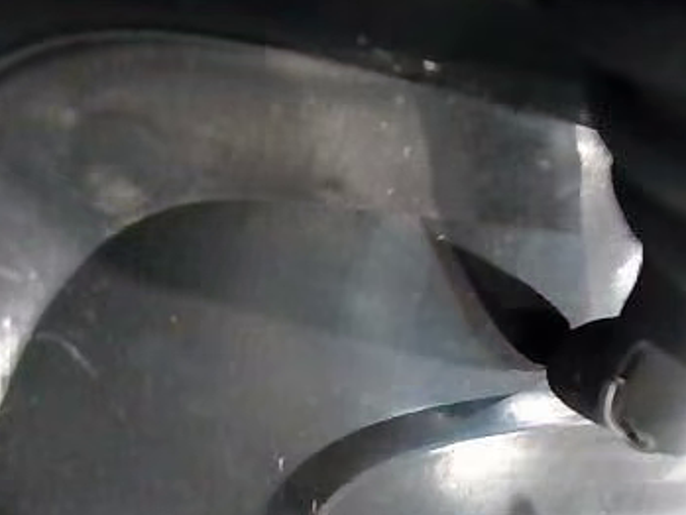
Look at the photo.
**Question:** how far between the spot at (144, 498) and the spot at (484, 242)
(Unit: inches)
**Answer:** Approx. 2.5 inches

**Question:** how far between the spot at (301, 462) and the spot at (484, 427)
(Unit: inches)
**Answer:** Approx. 1.2 inches

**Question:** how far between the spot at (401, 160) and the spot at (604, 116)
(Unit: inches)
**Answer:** Approx. 1.3 inches

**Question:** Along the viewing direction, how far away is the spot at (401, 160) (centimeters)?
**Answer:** Approx. 8.9 centimeters

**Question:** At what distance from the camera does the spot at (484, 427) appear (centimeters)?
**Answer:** Approx. 9.4 centimeters

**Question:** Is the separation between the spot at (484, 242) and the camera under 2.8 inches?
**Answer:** No

